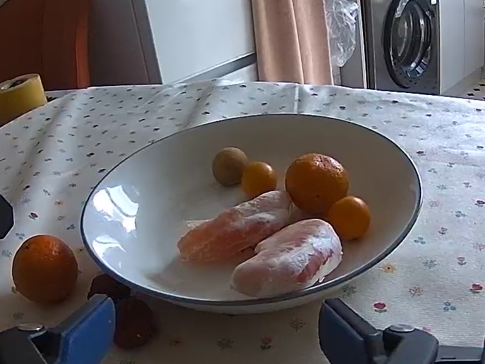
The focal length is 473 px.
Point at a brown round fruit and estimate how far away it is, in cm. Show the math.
Position in the image: (230, 165)
Opposite edges: (221, 184), (236, 148)
Span in pixels = √((236 - 221)² + (184 - 148)²) = 39 px
Actual span ≈ 2.9 cm
Distance = focal length · actual span / span in pixels = 473 · 2.9 / 39 = 35.2 cm
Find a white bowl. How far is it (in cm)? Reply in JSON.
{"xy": [137, 209], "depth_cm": 32.1}
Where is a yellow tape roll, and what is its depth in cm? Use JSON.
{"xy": [17, 94], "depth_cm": 59.8}
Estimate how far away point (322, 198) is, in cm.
28.7
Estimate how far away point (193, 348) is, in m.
0.229
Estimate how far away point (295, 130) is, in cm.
35.7
